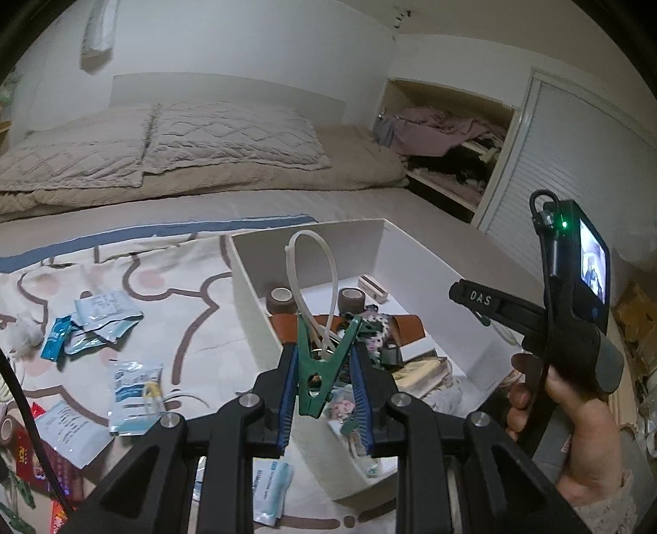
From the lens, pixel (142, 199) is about 60.5 centimetres away.
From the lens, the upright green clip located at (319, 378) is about 11.4 centimetres away.
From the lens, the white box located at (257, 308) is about 23.0 centimetres away.
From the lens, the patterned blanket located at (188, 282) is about 37.5 centimetres away.
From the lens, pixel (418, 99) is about 136.0 centimetres away.
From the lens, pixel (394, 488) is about 18.8 centimetres away.
